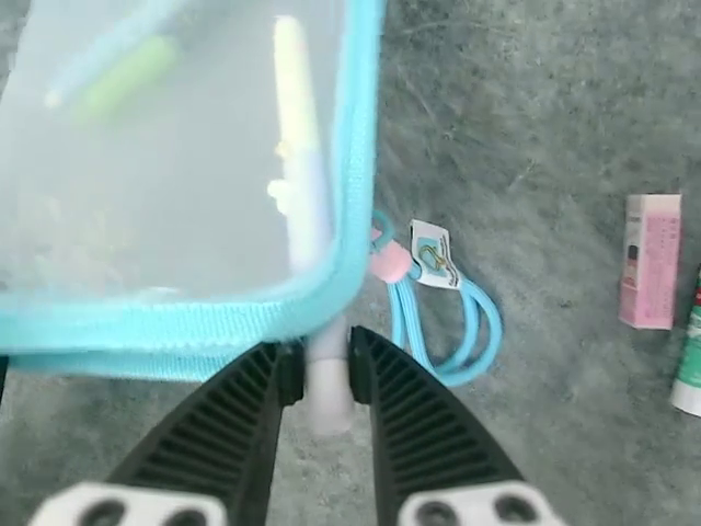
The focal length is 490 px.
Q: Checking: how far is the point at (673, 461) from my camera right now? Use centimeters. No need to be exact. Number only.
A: 24
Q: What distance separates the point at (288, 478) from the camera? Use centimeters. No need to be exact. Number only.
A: 25
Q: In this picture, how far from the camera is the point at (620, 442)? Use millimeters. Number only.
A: 240
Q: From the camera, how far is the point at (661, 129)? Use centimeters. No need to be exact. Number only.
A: 23
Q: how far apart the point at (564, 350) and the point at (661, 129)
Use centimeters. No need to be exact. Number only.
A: 11
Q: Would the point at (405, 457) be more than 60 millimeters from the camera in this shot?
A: yes
